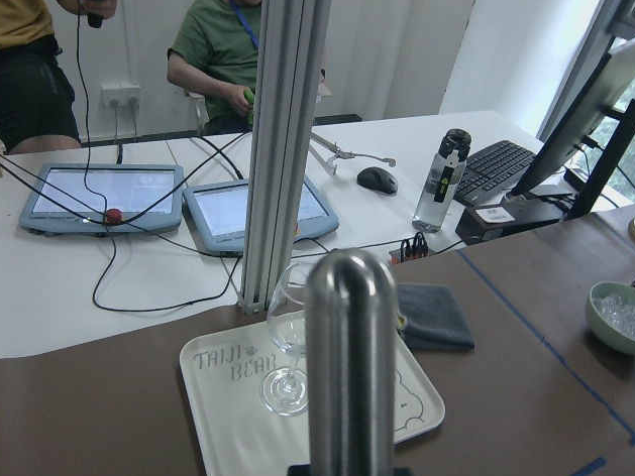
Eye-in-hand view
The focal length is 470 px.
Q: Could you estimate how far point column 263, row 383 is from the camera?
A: 23.3 inches
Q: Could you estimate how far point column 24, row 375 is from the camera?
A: 22.1 inches
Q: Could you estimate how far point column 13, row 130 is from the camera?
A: 45.3 inches
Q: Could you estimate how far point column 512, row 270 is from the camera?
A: 32.1 inches
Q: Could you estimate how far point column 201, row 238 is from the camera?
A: 36.5 inches
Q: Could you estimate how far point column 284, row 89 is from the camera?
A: 19.6 inches
